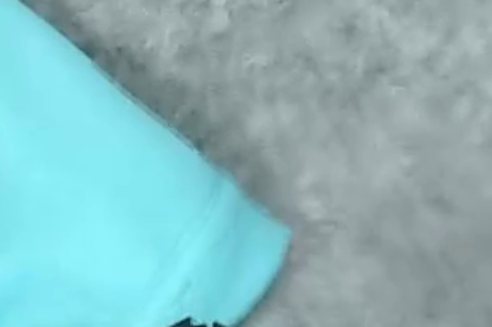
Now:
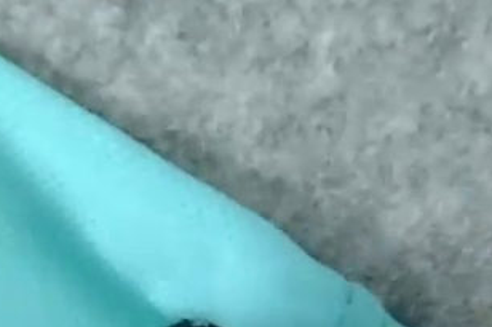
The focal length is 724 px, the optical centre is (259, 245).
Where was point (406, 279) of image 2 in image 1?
[258, 164]
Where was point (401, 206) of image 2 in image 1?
[259, 113]
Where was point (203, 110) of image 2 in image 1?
[143, 35]
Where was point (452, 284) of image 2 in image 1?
[288, 170]
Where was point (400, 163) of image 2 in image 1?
[258, 85]
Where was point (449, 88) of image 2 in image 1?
[292, 41]
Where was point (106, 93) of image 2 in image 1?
[83, 13]
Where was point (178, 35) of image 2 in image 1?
out of view
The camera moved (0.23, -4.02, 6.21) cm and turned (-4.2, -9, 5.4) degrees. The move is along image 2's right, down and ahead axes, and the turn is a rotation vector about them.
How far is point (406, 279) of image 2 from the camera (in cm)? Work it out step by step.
In image 1: (258, 164)
Lens distortion: small
Without the rotation = (258, 164) rotated by (4.2, 9, -5.4) degrees = (363, 103)
Disparity in y = 103 - 279 = -176 px
Pixels from centre = 103 - 245 = -142 px
Depth = (focal length * move down - pixels from centre * move ahead) / disparity = (724 * (-4.02) - (-142) * 6.21) / (-176) = (-2910.48 - (-881.82)) / (-176) = -2028.66 / (-176) = 11.5 cm
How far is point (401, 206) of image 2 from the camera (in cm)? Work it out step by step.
In image 1: (259, 113)
Lens distortion: small
Without the rotation = (259, 113) rotated by (4.2, 9, -5.4) degrees = (359, 51)
Disparity in y = 51 - 206 = -155 px
Pixels from centre = 51 - 245 = -194 px
Depth = (focal length * move down - pixels from centre * move ahead) / disparity = (724 * (-4.02) - (-194) * 6.21) / (-155) = (-2910.48 - (-1204.74)) / (-155) = -1705.74 / (-155) = 11.0 cm
